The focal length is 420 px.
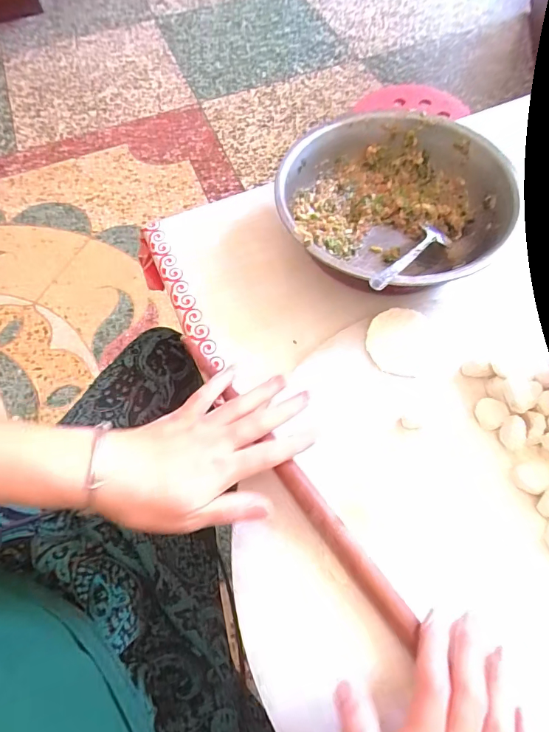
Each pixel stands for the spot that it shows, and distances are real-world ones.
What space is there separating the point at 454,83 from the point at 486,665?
206.7cm

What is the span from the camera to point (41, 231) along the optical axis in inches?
53.19

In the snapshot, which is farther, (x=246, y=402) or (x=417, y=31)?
(x=417, y=31)

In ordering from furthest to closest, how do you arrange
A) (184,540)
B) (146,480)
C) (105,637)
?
(184,540) > (105,637) > (146,480)

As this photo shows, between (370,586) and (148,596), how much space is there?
9.01 inches

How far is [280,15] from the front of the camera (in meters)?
1.998

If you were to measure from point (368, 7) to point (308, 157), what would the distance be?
7.118ft

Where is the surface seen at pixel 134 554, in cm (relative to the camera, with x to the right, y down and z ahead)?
(-13.8, 18.5, 40.8)

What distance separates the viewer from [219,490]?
305mm

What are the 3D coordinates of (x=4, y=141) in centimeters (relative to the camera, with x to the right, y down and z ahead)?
(-100.8, -83.8, 154.8)

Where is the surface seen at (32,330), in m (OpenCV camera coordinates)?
(-0.685, -0.101, 1.176)

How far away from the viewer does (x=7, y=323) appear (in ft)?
3.917

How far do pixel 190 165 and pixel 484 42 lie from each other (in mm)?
1394

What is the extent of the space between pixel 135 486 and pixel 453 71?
2110mm

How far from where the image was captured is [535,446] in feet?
1.140

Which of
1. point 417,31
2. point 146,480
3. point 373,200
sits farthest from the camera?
point 417,31

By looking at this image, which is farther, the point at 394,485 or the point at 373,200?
the point at 373,200

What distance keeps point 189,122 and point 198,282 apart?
1468 millimetres

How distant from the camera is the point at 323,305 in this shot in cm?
44.3

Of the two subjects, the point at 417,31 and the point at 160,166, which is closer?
the point at 160,166

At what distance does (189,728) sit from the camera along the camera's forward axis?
358mm

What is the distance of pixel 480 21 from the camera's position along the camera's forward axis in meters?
1.833

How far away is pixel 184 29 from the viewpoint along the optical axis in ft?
6.307
